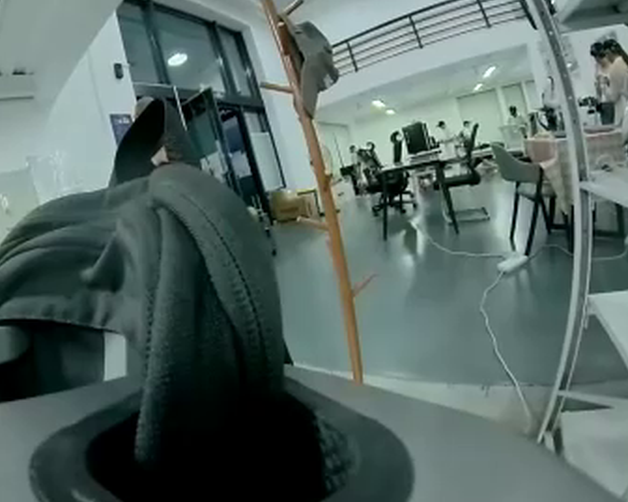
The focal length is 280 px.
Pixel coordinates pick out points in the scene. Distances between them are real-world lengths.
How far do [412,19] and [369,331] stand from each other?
6.18 meters

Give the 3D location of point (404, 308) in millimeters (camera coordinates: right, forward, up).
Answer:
(562, 1793, -353)

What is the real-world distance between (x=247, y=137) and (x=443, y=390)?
522.4cm

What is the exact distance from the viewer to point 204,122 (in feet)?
12.00

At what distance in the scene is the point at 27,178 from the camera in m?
1.40

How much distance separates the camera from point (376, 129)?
6.66m

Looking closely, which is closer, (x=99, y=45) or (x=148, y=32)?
(x=99, y=45)

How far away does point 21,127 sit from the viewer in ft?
5.02

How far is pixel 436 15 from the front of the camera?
4.60 m

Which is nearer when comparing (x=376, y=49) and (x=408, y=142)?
(x=408, y=142)

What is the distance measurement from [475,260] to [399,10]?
18.050 feet

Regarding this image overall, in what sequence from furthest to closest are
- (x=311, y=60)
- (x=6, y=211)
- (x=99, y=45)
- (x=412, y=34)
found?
(x=412, y=34) → (x=99, y=45) → (x=6, y=211) → (x=311, y=60)

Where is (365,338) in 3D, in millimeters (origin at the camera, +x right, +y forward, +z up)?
(289, 1575, -474)

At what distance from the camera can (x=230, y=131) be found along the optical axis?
5.00m

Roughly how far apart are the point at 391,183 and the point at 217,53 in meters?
4.20

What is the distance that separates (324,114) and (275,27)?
6.59 m

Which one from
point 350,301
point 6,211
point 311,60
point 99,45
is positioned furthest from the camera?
point 99,45

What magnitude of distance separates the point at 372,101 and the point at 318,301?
5786 mm

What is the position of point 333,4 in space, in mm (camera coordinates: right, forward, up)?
(801, 5108, 5344)

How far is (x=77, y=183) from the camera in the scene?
2.03 metres

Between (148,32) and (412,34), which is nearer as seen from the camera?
(148,32)

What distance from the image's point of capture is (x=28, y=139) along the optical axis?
1.61m

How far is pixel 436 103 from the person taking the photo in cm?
594.1
